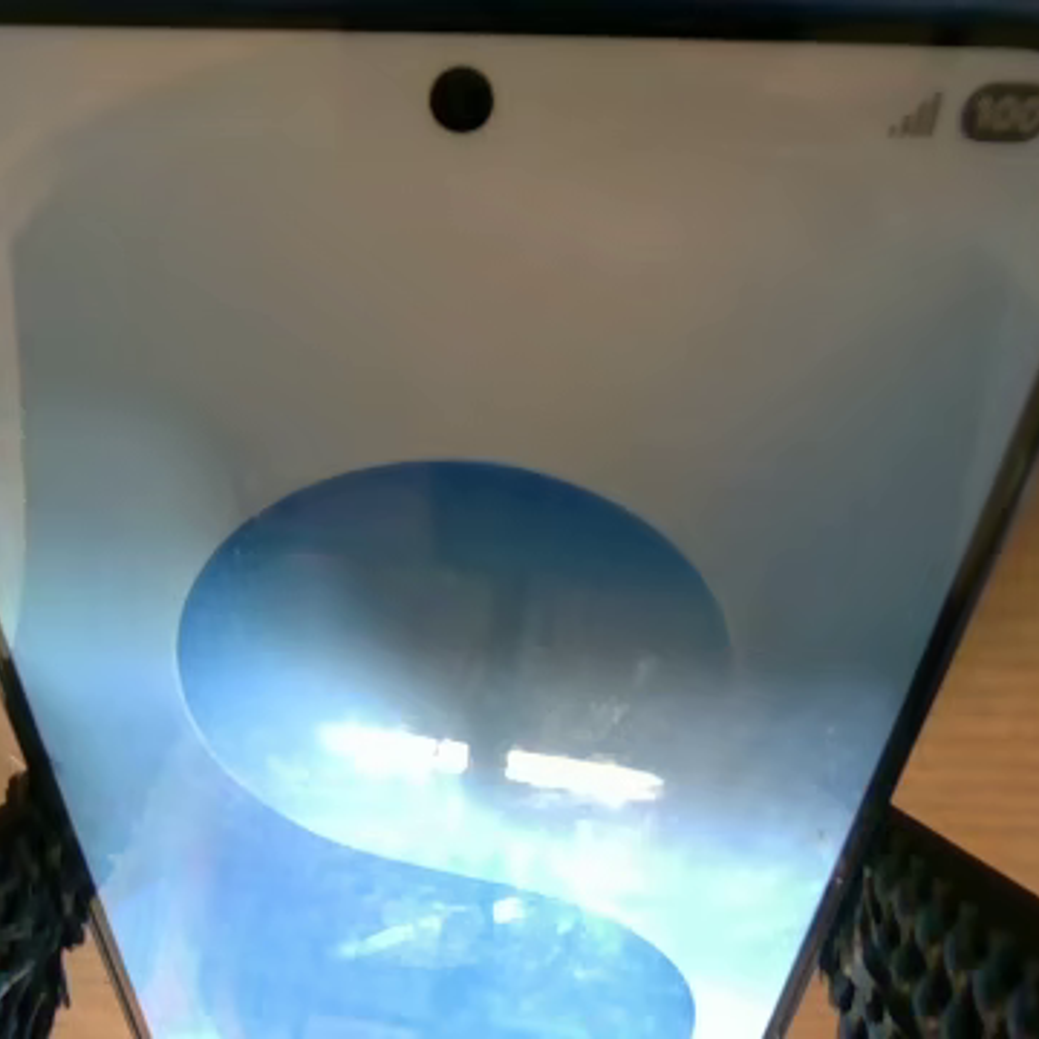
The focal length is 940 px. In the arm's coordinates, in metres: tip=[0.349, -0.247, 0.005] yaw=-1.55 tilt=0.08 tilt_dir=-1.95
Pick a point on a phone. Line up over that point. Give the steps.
Phone: at (477, 344)
Where the gripper would land: (444, 851)
Gap right in the picture ~ 0.002 m
Gap up in the picture ~ 0.054 m
Picture right, in the arm's axes = (cos(yaw), sin(yaw)) = (cos(-1.55), sin(-1.55)) = (0.021, -1.000)
Picture up, in the arm's axes = (-sin(yaw), cos(yaw)) = (1.000, 0.021)
Move = gap right * picture right + gap up * picture up = 0.002 * (0.021, -1.000) + 0.054 * (1.000, 0.021) = (0.054, -0.001) m
New position = tip + move = (0.349, -0.247) + (0.054, -0.001) = (0.403, -0.248) m
Length of the move = sqrt(0.054**2 + (-0.001)**2) = 0.054 m
Lined up already (within 0.02 m)? 0.054 >= 0.02, so no
